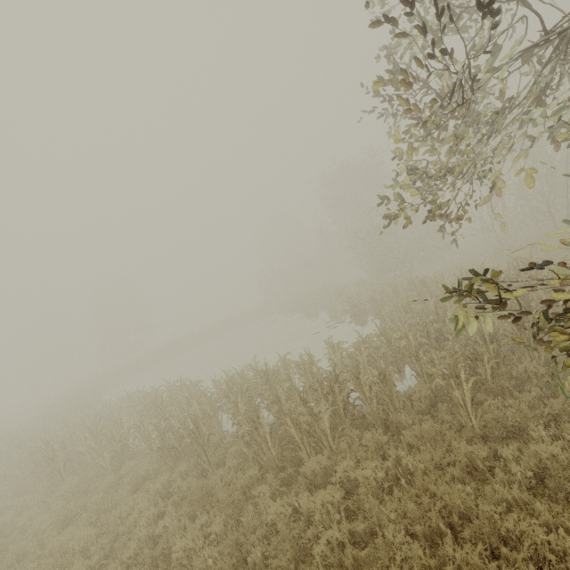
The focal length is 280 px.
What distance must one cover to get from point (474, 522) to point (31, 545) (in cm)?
1099

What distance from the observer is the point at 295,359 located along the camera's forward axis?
57.4 ft

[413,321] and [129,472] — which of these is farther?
[413,321]

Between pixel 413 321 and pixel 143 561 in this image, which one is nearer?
pixel 143 561

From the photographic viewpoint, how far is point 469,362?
269 inches

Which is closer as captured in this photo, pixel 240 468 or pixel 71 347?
pixel 240 468

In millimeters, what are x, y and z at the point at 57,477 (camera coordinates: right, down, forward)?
(-8714, 7384, 10914)

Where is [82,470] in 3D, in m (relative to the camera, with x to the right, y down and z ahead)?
(-7.91, 7.25, 11.13)

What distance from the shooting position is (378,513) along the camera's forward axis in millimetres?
4766

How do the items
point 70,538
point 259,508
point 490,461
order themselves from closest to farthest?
1. point 490,461
2. point 259,508
3. point 70,538

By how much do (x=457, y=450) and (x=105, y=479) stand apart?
10.6 meters

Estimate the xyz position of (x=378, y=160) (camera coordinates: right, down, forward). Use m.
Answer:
(10.03, -13.26, 30.42)

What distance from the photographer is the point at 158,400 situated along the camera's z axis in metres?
12.9

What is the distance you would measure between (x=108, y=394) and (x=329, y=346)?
88.7 ft

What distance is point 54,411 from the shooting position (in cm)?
2169

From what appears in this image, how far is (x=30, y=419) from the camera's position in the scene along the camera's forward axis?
28.5 m

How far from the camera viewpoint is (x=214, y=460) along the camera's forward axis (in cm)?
819

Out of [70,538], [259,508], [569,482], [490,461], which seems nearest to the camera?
[569,482]

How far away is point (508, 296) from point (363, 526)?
433 cm

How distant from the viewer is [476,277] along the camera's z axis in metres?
3.15

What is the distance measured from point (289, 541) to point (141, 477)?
21.8ft

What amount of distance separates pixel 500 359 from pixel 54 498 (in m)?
14.7
